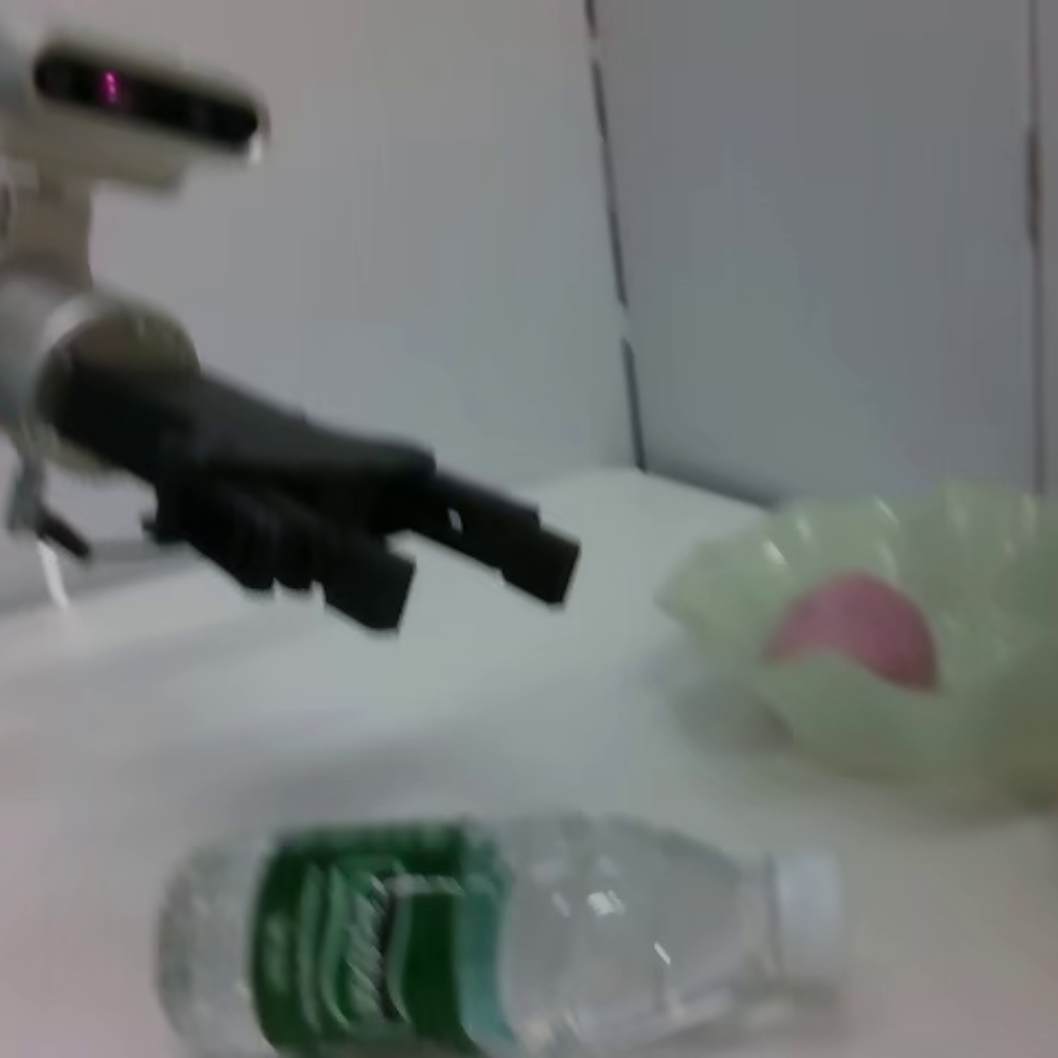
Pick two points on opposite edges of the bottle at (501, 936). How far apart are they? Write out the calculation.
Real size ≈ 17.4 cm
Edges: (159, 936), (840, 936)
Apparent size = 840 − 159 = 681 px
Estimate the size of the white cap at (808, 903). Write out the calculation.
Real size ≈ 3.3 cm
Edges: (805, 855), (815, 989)
Apparent size = √((815 − 805)² + (989 − 855)²) = 134 px
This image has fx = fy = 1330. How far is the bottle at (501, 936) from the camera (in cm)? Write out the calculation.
Depth = focal length × real size / apparent size = 1330 × 17.4 / 681 = 34.0 cm
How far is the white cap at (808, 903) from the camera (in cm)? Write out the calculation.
Depth = focal length × real size / apparent size = 1330 × 3.3 / 134 = 32.8 cm
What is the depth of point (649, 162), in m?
0.857
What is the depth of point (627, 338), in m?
0.944
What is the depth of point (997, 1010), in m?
0.347
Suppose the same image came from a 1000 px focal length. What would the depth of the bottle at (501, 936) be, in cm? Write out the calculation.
Depth = focal length × real size / apparent size = 1000 × 17.4 / 681 = 25.6 cm
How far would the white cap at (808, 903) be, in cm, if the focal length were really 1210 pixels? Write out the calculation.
Depth = focal length × real size / apparent size = 1210 × 3.3 / 134 = 29.8 cm
